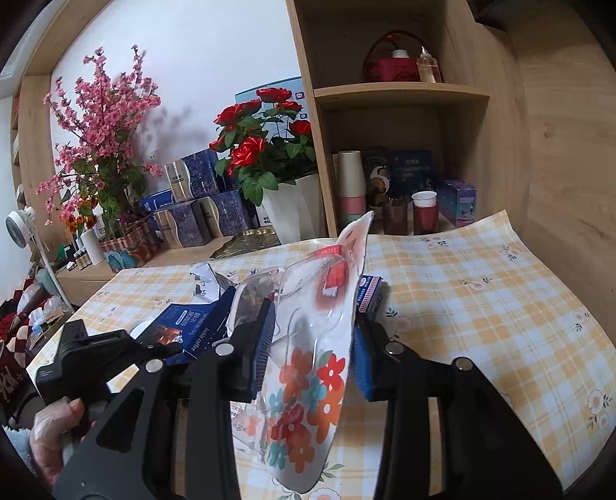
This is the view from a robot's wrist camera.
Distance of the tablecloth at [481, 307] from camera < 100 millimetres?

Nope.

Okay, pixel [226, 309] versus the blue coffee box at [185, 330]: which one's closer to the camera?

blue coffee box at [185, 330]

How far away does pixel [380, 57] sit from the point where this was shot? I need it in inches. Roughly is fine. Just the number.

21

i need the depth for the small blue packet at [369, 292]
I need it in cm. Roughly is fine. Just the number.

31

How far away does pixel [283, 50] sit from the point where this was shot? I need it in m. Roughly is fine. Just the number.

0.63

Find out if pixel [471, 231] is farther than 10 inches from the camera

Yep.

